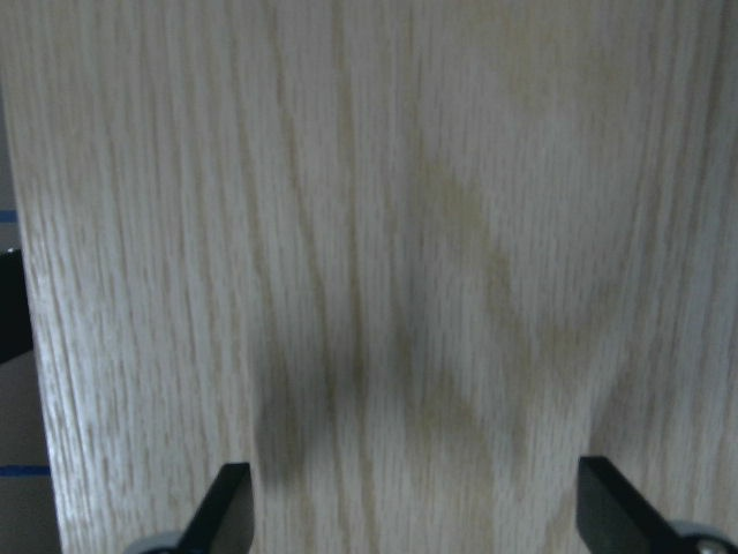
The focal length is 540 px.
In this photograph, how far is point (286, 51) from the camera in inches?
5.79

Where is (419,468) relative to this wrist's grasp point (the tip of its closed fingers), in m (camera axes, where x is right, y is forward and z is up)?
(0.003, 0.009, -0.002)

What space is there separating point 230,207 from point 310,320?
0.040 metres

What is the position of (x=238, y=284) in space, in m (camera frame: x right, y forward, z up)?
(-0.039, 0.158, -0.002)

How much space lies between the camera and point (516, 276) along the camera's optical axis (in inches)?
6.28

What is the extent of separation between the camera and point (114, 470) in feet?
0.549

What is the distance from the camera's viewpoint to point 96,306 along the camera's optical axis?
158mm

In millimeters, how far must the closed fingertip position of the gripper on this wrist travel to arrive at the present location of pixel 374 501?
20

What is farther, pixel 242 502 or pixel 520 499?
pixel 520 499

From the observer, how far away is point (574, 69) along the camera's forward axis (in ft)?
0.491

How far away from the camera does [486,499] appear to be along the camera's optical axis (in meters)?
0.171

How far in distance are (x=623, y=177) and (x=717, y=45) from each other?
1.71 inches

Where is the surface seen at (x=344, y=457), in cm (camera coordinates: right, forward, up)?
(-0.8, 16.7, -5.6)

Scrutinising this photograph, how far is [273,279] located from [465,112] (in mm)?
73

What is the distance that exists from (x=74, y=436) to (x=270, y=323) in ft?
0.234

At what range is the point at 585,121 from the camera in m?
0.152

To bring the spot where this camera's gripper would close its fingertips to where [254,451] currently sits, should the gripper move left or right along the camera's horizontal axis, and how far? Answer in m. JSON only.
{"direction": "left", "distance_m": 0.048}

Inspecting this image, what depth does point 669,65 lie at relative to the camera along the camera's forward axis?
150mm

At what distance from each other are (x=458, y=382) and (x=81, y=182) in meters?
0.125

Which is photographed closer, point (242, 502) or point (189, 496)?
point (242, 502)

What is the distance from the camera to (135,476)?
0.550 ft

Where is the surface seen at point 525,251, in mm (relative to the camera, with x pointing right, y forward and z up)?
(46, 158, 8)
